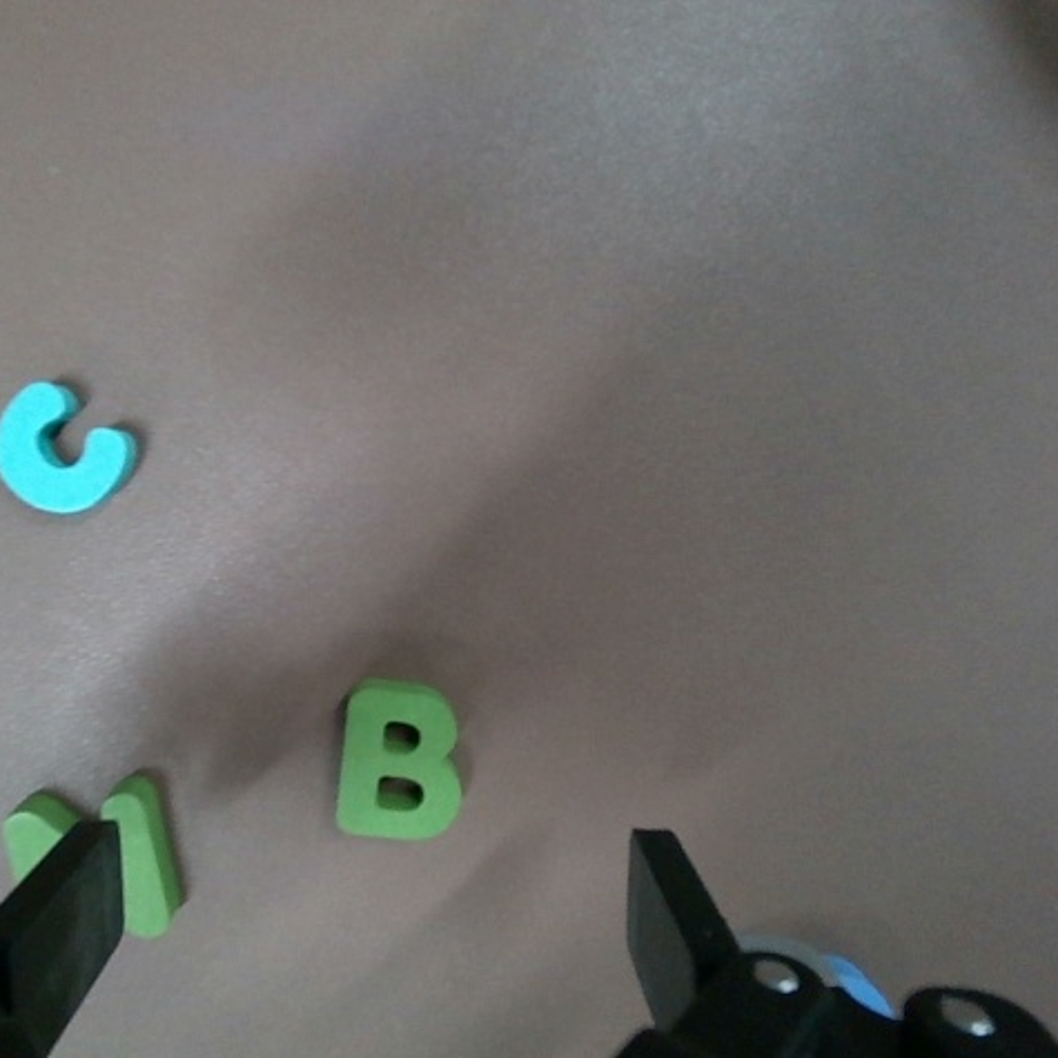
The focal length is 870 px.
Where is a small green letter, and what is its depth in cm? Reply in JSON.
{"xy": [402, 789], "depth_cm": 18.1}
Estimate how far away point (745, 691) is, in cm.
18.4
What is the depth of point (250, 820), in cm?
18.3
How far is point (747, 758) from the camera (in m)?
0.185
